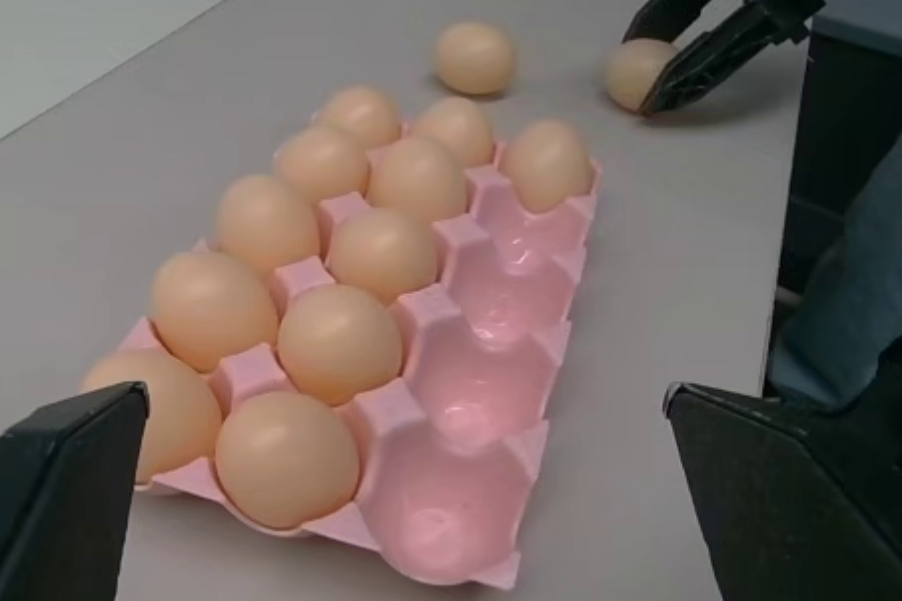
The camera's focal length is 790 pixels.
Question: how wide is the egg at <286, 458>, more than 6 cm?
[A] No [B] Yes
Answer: A

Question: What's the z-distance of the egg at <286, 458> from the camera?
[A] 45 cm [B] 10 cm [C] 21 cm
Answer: C

